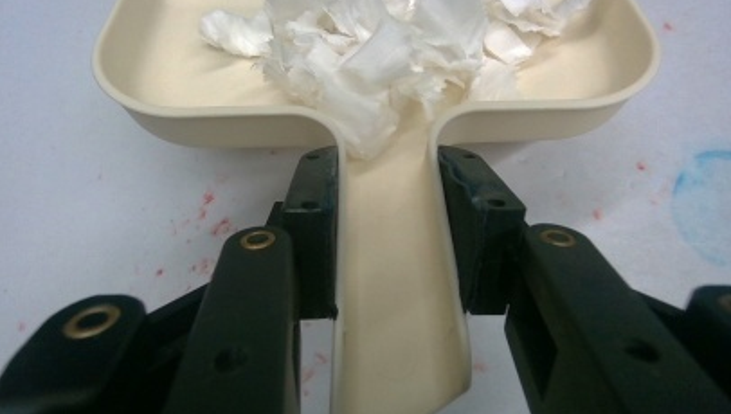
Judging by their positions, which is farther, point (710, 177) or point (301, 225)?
point (710, 177)

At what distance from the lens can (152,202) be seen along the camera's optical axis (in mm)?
163

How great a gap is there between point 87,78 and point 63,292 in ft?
0.32

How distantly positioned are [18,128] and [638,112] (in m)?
0.27

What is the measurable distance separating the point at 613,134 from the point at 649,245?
1.88 inches

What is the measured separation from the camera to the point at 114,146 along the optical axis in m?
0.17

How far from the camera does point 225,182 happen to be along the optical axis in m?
0.16

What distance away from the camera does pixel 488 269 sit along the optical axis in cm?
7.3

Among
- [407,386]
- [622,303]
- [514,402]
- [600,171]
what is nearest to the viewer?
[622,303]

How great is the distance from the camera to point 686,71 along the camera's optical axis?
16.9 centimetres

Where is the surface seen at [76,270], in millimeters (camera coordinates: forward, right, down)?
(157, -116, 26)

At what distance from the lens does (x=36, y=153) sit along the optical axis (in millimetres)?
172

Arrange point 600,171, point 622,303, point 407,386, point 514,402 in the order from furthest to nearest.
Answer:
1. point 600,171
2. point 514,402
3. point 407,386
4. point 622,303

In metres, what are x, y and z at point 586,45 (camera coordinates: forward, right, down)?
(0.129, 0.074, -0.054)

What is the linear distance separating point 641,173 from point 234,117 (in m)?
0.16

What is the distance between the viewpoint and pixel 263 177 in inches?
6.46

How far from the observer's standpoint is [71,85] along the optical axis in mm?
181

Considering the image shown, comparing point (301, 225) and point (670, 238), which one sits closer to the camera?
point (301, 225)

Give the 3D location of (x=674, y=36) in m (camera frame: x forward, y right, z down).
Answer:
(0.174, 0.140, -0.077)

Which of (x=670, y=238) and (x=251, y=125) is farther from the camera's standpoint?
(x=670, y=238)

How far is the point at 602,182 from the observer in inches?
6.18

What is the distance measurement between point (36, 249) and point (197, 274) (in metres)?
0.07

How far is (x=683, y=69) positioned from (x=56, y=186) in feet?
0.91
